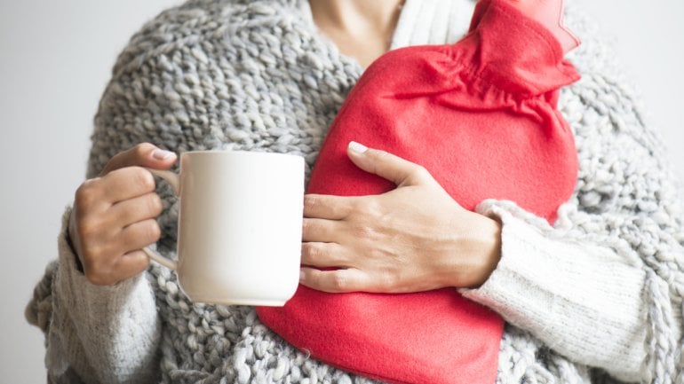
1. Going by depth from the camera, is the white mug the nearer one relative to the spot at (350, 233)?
Yes
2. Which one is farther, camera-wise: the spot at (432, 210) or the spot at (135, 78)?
The spot at (135, 78)
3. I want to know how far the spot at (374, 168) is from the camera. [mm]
~926 mm
